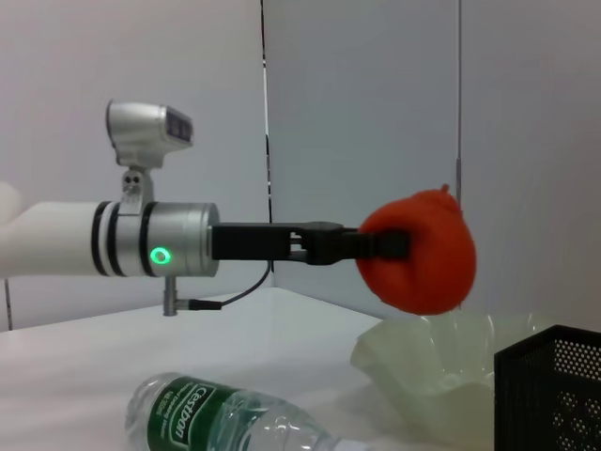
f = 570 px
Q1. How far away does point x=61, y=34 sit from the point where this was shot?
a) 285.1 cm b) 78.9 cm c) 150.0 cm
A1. b) 78.9 cm

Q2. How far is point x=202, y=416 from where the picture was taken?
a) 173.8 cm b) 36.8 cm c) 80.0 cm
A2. b) 36.8 cm

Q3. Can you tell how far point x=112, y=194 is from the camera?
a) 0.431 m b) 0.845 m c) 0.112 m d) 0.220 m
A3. b) 0.845 m

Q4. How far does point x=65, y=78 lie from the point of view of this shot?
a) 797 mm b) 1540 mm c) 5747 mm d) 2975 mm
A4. a) 797 mm

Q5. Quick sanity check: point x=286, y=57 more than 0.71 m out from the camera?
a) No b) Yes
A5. b) Yes

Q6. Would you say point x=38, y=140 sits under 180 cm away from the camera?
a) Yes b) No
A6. a) Yes

